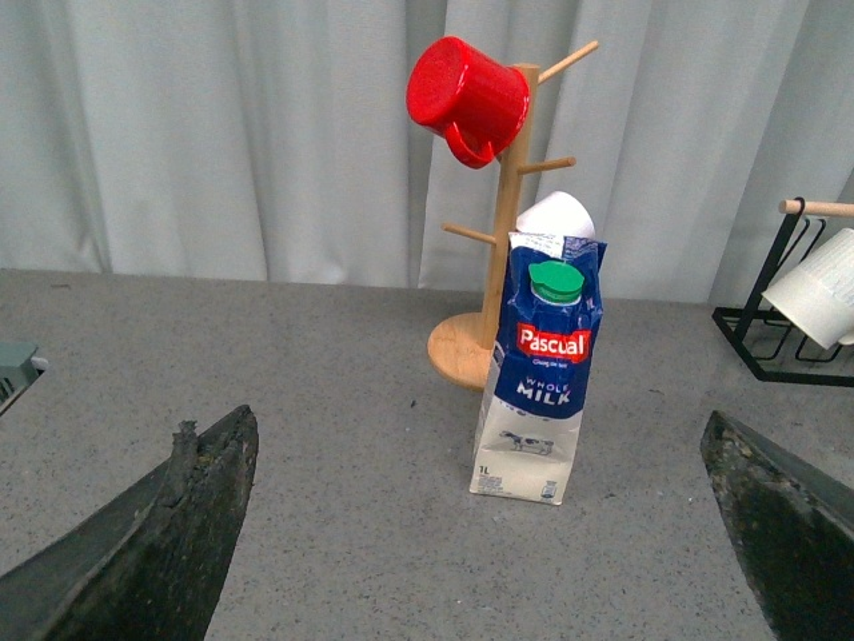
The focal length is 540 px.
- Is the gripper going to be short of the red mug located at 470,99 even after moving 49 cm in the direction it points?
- No
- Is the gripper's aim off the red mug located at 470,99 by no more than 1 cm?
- No
